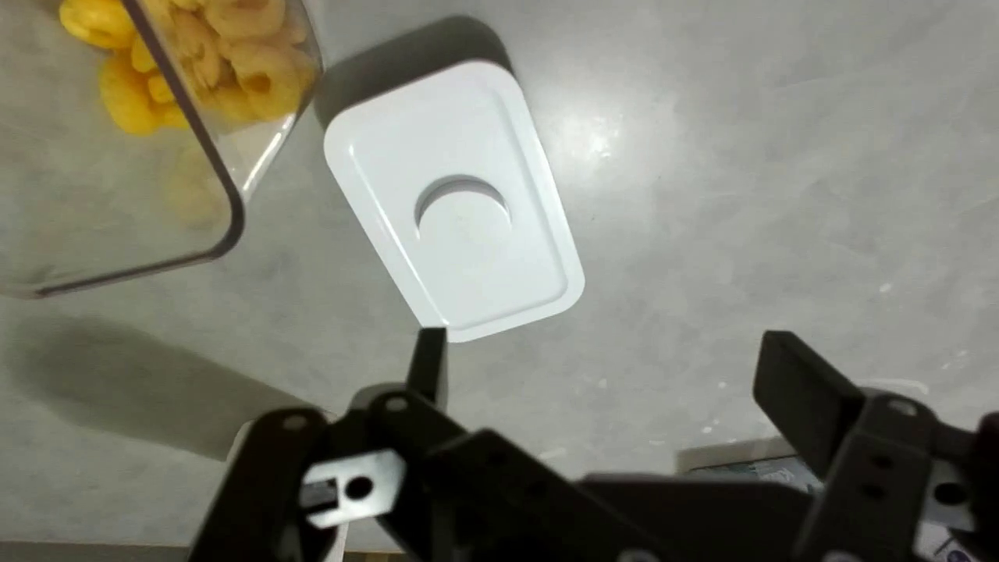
To fit around the lid, the fingers should spread 10.5 centimeters.
The camera sees the lid at a depth of 28.4 centimeters.
